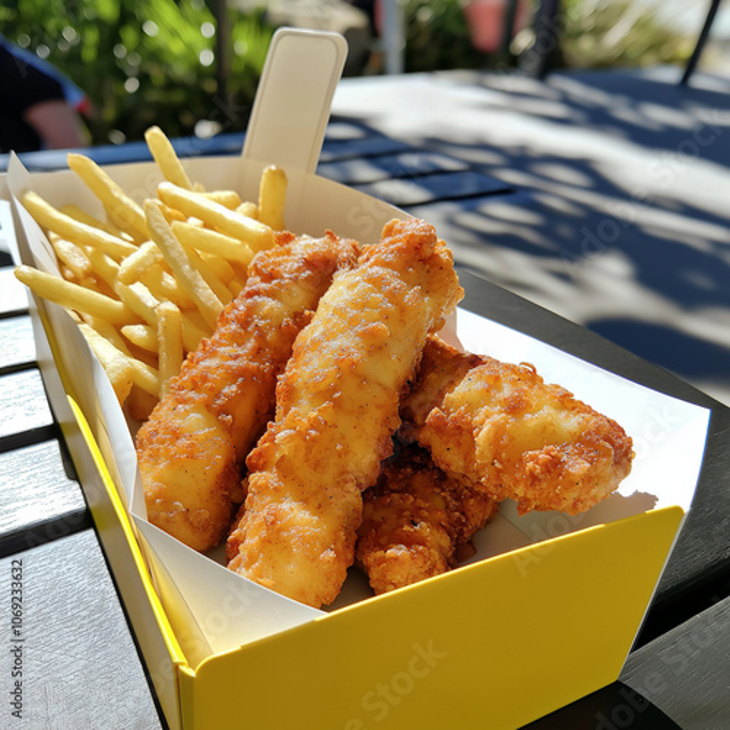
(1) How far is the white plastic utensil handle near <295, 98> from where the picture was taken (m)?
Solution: ~0.468 m
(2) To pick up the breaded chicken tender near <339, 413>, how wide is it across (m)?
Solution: ~0.035 m
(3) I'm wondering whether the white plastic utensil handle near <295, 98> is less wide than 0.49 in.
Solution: No
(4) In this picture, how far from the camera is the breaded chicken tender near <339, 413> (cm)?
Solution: ~31.7 cm
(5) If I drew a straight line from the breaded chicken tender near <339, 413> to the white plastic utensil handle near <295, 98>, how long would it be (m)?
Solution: ~0.197 m
